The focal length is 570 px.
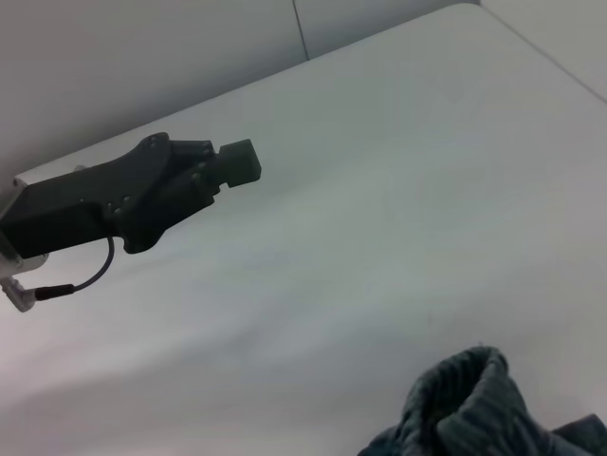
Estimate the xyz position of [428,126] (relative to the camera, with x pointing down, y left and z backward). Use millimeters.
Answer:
(-92, -107, -519)

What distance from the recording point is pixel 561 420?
1.076 ft

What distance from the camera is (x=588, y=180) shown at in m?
0.437

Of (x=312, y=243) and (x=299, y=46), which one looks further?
(x=299, y=46)

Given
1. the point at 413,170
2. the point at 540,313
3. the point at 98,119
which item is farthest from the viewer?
the point at 98,119

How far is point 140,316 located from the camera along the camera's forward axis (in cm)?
44.9

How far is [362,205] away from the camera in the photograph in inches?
18.65

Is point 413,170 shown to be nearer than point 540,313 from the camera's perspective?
No

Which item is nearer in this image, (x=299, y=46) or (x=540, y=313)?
(x=540, y=313)

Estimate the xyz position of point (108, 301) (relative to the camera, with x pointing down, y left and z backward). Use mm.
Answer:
(59, 163, -467)

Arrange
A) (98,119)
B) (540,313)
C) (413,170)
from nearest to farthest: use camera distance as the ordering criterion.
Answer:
(540,313)
(413,170)
(98,119)

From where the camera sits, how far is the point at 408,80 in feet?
1.874

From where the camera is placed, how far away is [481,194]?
45.2cm

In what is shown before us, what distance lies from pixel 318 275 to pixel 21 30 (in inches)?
14.84

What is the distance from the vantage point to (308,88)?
0.601 meters

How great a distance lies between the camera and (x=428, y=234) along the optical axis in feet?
1.439

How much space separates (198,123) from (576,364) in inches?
16.59

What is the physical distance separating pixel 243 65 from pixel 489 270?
38.4 centimetres

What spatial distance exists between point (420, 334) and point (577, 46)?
0.341 m

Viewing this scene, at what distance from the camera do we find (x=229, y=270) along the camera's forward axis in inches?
18.12

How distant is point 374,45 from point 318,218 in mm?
251

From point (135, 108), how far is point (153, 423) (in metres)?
0.379

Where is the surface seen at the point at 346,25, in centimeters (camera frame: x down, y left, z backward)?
(-23.1, -4.2, -65.6)
